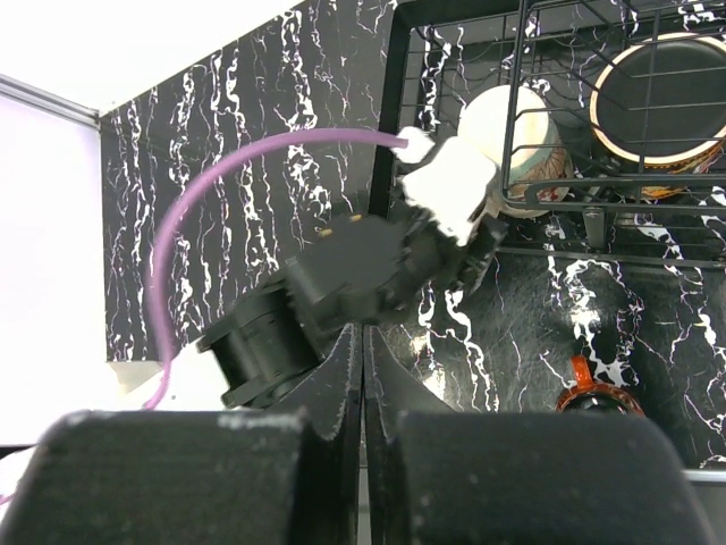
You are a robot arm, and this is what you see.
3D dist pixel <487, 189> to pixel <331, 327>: 136 mm
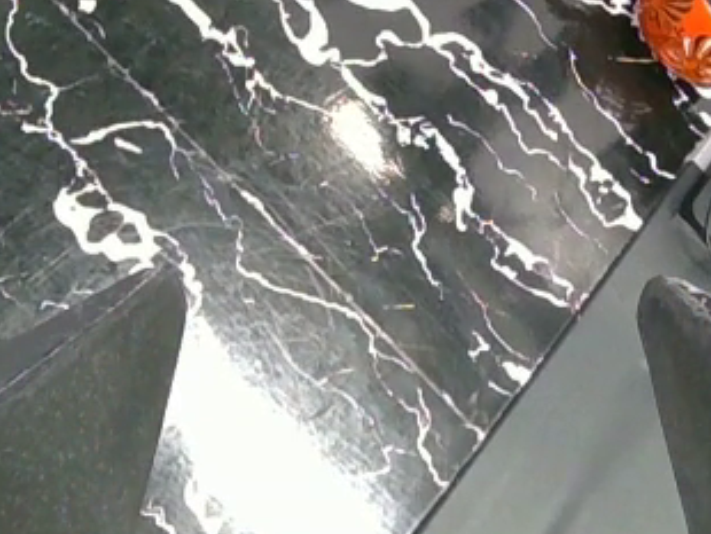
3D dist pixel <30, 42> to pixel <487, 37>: 216 mm
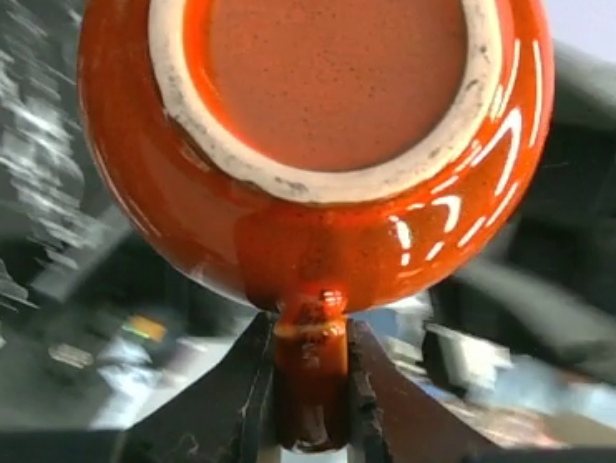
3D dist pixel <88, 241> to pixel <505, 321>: 382 mm
